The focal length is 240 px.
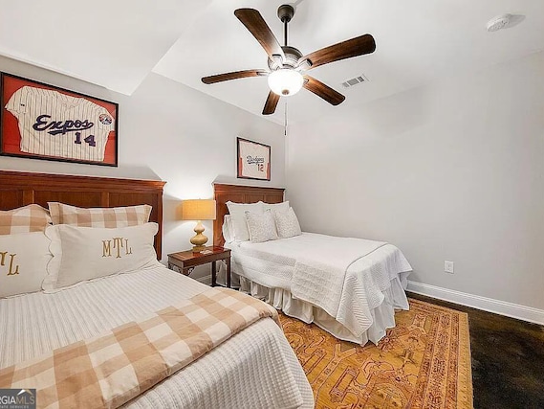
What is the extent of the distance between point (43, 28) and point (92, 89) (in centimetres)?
66

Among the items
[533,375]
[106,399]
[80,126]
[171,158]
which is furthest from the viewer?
[171,158]

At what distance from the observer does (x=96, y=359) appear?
0.82 metres

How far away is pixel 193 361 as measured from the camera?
891 millimetres

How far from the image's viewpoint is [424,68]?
8.10 feet

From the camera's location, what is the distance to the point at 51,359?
2.66 feet

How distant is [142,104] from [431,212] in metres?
3.47

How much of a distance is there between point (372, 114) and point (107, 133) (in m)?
3.15

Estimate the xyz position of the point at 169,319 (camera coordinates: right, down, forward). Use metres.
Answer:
(-0.46, 0.51, 1.08)

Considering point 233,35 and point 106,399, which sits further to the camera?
point 233,35

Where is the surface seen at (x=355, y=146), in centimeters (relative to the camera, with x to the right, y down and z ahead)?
(123, -86, 341)

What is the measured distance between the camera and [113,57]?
74.2 inches

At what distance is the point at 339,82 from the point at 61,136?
2.81 metres

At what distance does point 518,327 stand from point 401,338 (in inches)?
47.1

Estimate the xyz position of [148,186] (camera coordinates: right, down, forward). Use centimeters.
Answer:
(-128, -19, 251)

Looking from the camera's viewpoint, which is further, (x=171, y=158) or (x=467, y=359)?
(x=171, y=158)

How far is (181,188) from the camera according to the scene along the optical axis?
285 centimetres

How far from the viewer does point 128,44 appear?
1.77m

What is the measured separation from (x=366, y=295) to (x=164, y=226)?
219 centimetres

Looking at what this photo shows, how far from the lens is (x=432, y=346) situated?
1.82 meters

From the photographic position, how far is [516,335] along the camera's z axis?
6.42 ft

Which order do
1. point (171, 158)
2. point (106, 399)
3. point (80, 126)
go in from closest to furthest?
1. point (106, 399)
2. point (80, 126)
3. point (171, 158)

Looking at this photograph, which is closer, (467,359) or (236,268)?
(467,359)
